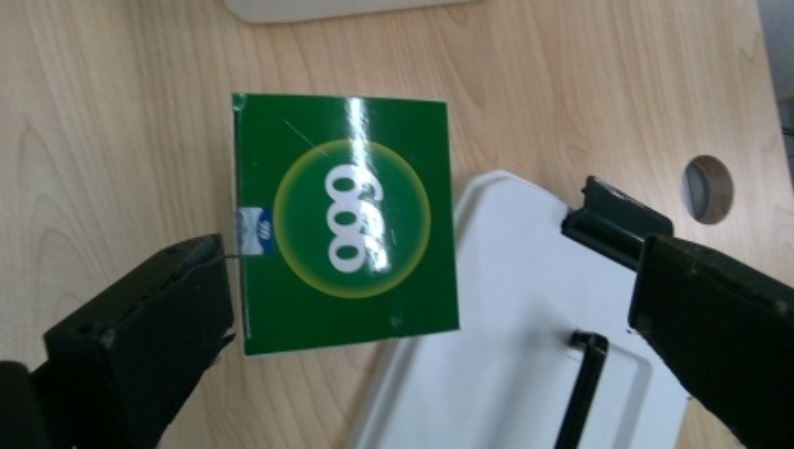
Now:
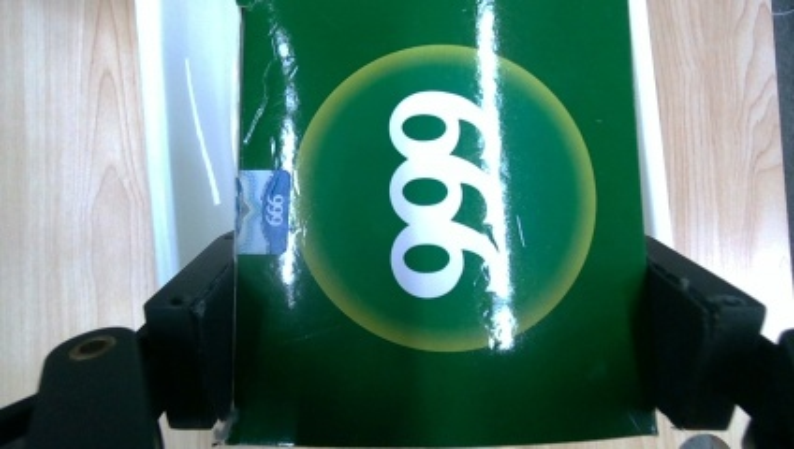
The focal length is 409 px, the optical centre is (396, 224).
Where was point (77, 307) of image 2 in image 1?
out of view
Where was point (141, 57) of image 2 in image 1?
out of view
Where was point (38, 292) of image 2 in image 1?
out of view
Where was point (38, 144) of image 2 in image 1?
out of view
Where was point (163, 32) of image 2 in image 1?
out of view
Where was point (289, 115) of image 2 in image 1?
moved
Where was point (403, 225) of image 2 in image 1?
moved
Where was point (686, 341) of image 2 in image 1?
on the gripper
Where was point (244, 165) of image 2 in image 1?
moved
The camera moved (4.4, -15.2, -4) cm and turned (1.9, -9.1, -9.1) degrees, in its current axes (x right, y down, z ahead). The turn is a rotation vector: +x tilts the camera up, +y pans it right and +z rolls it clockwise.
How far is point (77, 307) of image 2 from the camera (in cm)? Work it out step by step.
In image 1: out of view, so can't triangulate
Depth by eye ~ 24.1 cm
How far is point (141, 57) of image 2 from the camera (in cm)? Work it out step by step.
In image 1: out of view, so can't triangulate
Depth by eye ~ 25.0 cm
